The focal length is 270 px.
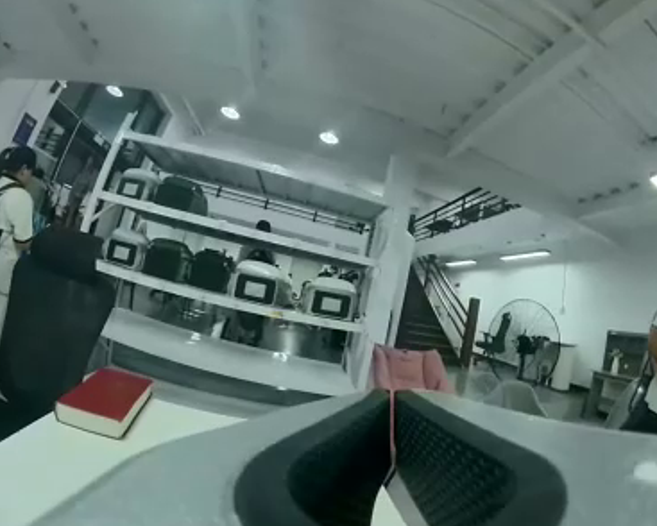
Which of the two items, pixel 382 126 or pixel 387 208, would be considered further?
pixel 382 126

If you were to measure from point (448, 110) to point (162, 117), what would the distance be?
7.431 m

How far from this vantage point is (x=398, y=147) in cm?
243.8

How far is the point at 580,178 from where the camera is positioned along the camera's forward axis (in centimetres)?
210.6

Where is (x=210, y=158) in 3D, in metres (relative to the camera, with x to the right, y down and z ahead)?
(-0.799, -0.678, 1.722)

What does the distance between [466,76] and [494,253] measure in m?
4.769

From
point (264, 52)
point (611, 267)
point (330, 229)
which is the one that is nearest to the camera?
point (264, 52)

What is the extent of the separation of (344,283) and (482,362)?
4734mm

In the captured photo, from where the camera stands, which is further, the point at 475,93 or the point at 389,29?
the point at 475,93

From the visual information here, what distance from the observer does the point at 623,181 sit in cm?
178.8

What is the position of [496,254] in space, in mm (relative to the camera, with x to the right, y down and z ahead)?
(3749, -178, 5292)

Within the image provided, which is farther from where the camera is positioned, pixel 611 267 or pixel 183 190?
pixel 611 267

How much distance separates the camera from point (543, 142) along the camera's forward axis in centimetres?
189.6

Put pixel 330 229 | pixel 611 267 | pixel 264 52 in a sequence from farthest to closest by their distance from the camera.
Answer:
pixel 330 229 > pixel 611 267 > pixel 264 52

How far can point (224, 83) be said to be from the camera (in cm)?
228.4

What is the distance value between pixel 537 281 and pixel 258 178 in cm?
513.3

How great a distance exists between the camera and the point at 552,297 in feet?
12.477

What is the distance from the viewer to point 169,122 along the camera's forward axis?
641.5 cm

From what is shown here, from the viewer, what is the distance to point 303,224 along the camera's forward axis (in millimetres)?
7740

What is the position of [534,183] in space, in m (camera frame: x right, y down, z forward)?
(2.401, -0.972, 2.536)

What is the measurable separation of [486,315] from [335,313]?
516.7 centimetres

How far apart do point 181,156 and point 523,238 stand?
531.6cm

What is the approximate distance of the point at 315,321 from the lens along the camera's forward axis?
1640 millimetres
